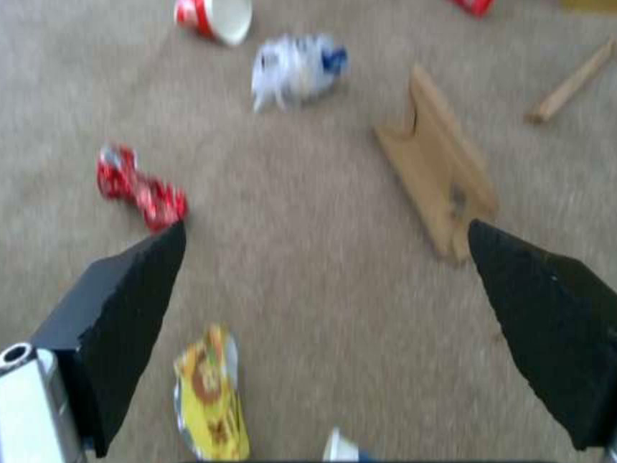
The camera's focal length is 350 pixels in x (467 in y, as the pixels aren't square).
Q1. Is the spot at (358,362) more remote from the camera than the spot at (385,229)?
A1. No.

Q2. What's the depth of the spot at (419,234) in this frame?
A2. About 0.42 m.

Q3. Check: the spot at (403,224) nearer than 0.25 m to camera?
A3. No.

